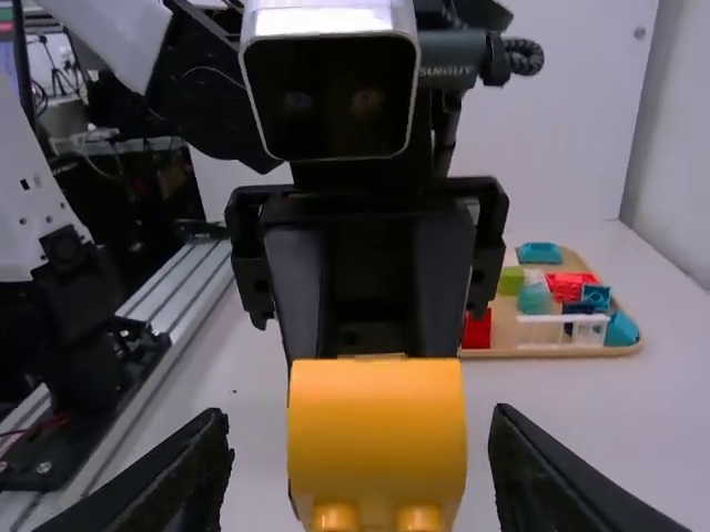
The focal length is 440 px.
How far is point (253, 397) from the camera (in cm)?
47.0
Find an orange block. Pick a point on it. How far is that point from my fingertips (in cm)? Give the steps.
Where the fingertips would meet: at (359, 430), depth ≈ 9.5 cm
Orange block: at (378, 411), depth ≈ 7.6 cm
Forward = object depth - fingertip depth = 7.6 - 9.5 = -1.9 cm
Right of the fingertips ≈ 0.3 cm
Down from the fingertips ≈ -1.0 cm
Distance = √(forward² + right² + down²) = √((-1.9)² + 0.3² + (-1.0)²) = 2.2 cm
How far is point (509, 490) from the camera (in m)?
0.083
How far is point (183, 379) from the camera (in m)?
0.507
